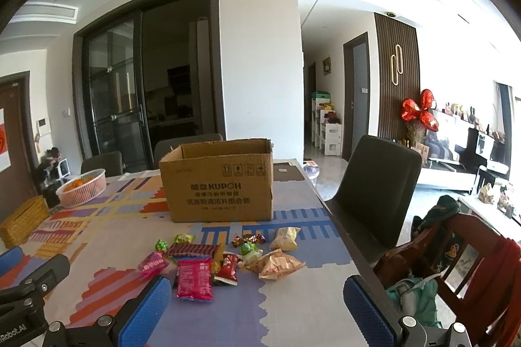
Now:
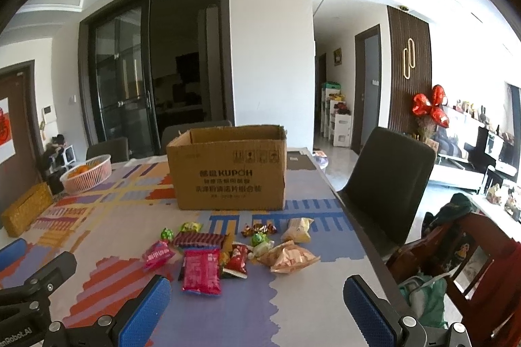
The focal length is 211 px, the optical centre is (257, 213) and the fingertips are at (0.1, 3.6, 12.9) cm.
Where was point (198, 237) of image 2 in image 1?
[191, 248]
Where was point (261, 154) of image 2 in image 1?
[248, 168]
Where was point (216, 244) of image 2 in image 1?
[207, 254]
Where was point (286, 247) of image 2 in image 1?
[273, 254]
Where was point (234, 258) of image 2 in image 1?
[225, 267]
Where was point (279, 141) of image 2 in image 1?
[265, 155]
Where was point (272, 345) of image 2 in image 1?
[262, 346]
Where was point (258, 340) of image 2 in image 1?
[249, 341]
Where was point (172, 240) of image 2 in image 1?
[166, 251]
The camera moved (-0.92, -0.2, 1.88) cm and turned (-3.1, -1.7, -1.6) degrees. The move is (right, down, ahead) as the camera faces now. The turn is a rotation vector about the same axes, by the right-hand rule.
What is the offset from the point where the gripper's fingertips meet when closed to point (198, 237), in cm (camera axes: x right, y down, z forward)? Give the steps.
Match in image 1: (191, 248)
Lens distortion: small
Without the rotation = (191, 248) rotated by (3.1, 1.7, 1.6) degrees = (197, 234)
Disparity in y = 234 − 237 = -3 px, too small to triangulate
Estimated depth ≈ 34.8 cm
Right of the camera ≈ -10.1 cm
Down from the camera ≈ 4.2 cm
Offset = (right, down, depth) − fingertips = (-10.1, 4.2, 34.8) − (0.1, 3.6, 12.9) = (-10.2, 0.6, 21.9) cm
Between the fingers? no
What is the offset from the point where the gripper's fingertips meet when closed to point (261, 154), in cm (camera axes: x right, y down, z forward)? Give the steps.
Match in image 1: (248, 168)
Lens distortion: small
Without the rotation = (248, 168) rotated by (3.1, 1.7, 1.6) degrees = (256, 156)
Disparity in x = 256 − 261 = -5 px, too small to triangulate
Estimated depth ≈ 36.0 cm
Right of the camera ≈ 0.7 cm
Down from the camera ≈ -10.4 cm
Offset = (right, down, depth) − fingertips = (0.7, -10.4, 36.0) − (0.1, 3.6, 12.9) = (0.6, -14.0, 23.1) cm
Between the fingers? no
